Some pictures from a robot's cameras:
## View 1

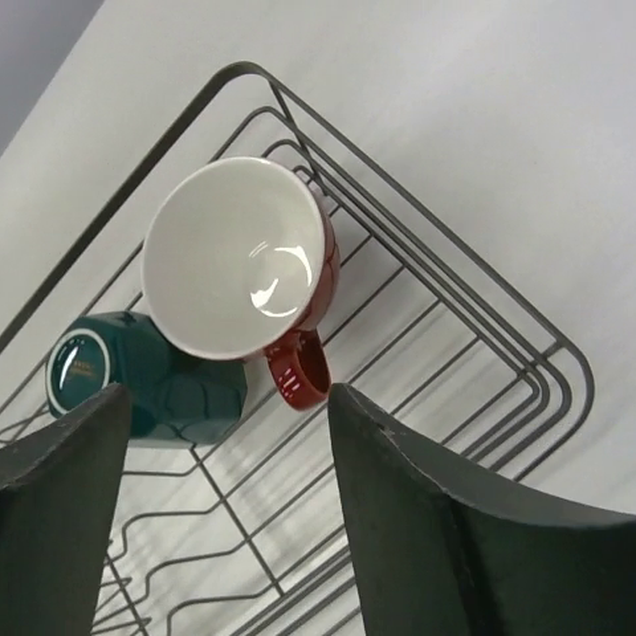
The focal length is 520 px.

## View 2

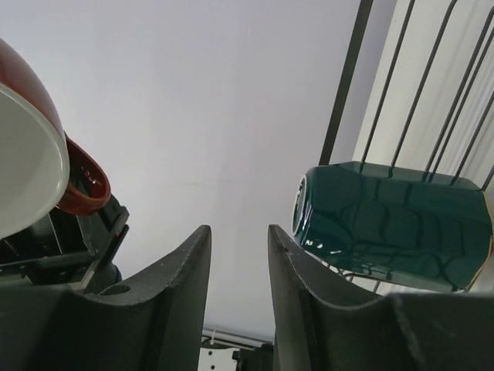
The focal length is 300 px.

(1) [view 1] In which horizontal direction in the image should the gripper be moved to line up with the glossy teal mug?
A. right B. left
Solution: B. left
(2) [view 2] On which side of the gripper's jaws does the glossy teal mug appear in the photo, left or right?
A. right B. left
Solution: A. right
